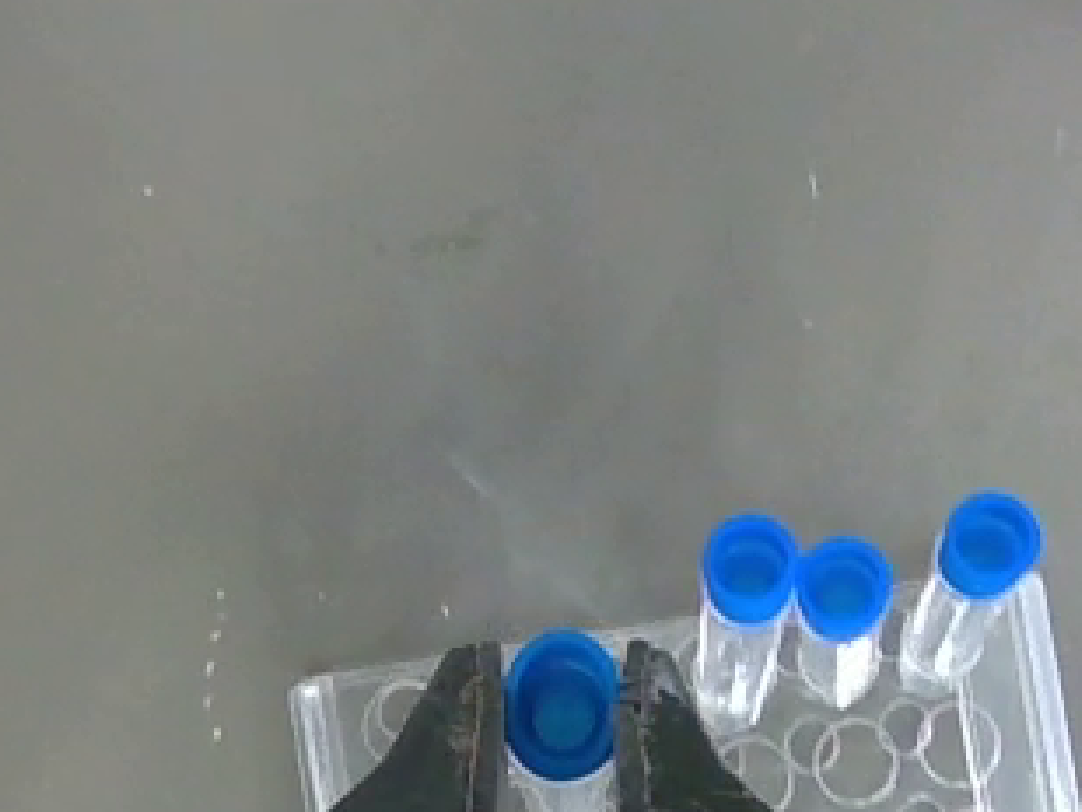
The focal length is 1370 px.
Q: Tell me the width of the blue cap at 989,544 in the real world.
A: 0.6 in
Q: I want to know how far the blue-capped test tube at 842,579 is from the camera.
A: 7.3 in
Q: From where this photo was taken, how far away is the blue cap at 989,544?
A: 7.4 in
